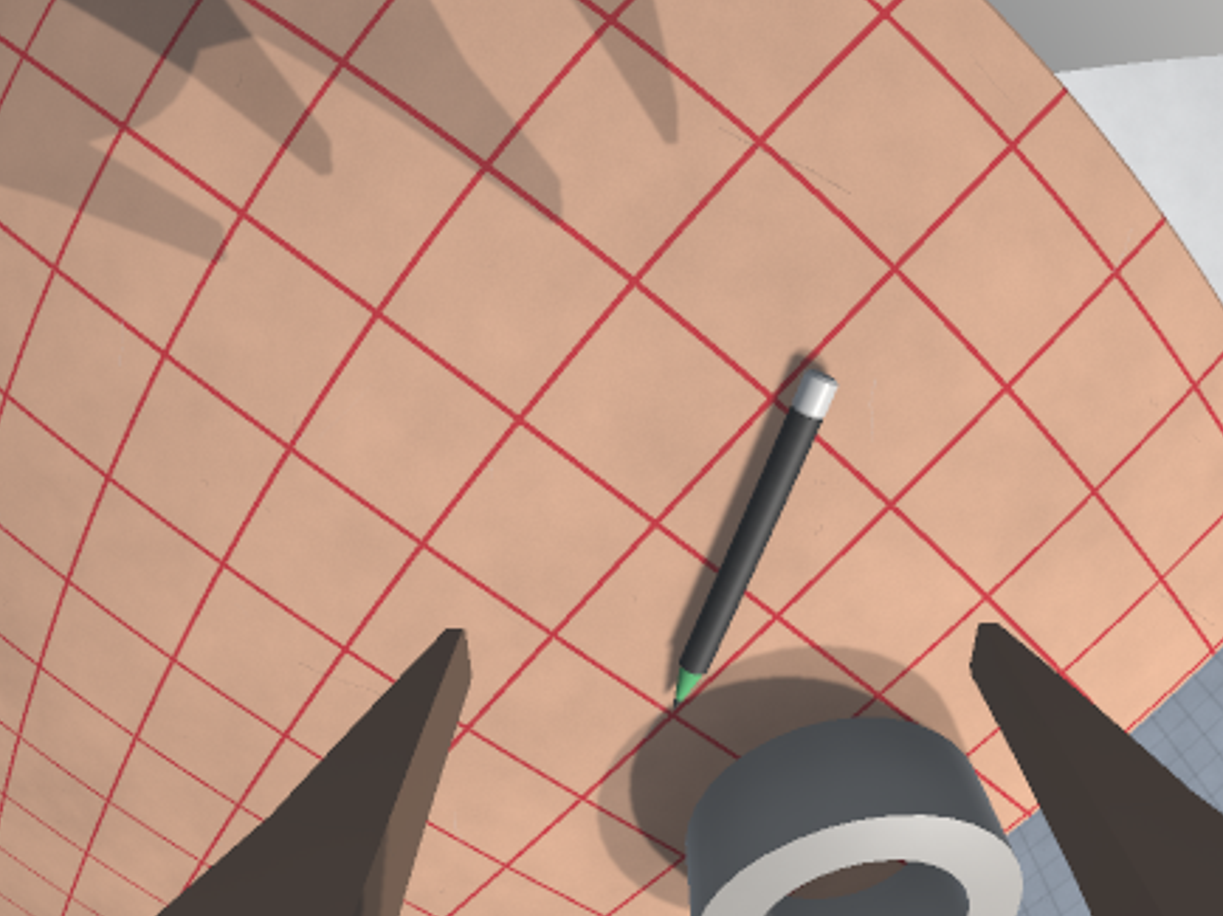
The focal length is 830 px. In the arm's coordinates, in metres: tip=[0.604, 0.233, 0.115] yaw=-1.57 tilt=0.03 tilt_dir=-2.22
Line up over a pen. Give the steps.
Pen: pixel (756, 525)
Going straight down, the gripper lands at: (686, 429)
Gap right in the image ≈ 0.019 m
Gap up in the image ≈ -0.025 m
Image right, in the arm's axes = (cos(yaw), sin(yaw)) = (cos(-1.57), sin(-1.57)) = (0.001, -1.000)
Image up, in the arm's axes = (-sin(yaw), cos(yaw)) = (1.000, 0.001)
Move = gap right * image right + gap up * image up = 0.019 * (0.001, -1.000) + (-0.025) * (1.000, 0.001) = (-0.025, -0.019) m
New position = tip + move = (0.604, 0.233) + (-0.025, -0.019) = (0.579, 0.214) m
Distance to move = sqrt((-0.025)^2 + (-0.019)^2) = 0.031 m
Already lined up (within 0.02 m)? 0.031 >= 0.02, so no
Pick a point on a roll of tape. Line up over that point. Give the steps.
Roll of tape: pixel (827, 824)
Going straight down, the gripper lands at: (686, 429)
Gap right in the image ≈ 0.040 m
Gap up in the image ≈ -0.104 m
Image right, in the arm's axes = (cos(yaw), sin(yaw)) = (cos(-1.57), sin(-1.57)) = (0.001, -1.000)
Image up, in the arm's axes = (-sin(yaw), cos(yaw)) = (1.000, 0.001)
Move = gap right * image right + gap up * image up = 0.040 * (0.001, -1.000) + (-0.104) * (1.000, 0.001) = (-0.104, -0.040) m
New position = tip + move = (0.604, 0.233) + (-0.104, -0.040) = (0.500, 0.193) m
Distance to move = sqrt((-0.104)^2 + (-0.040)^2) = 0.111 m
Already lined up (within 0.02 m)? 0.111 >= 0.02, so no
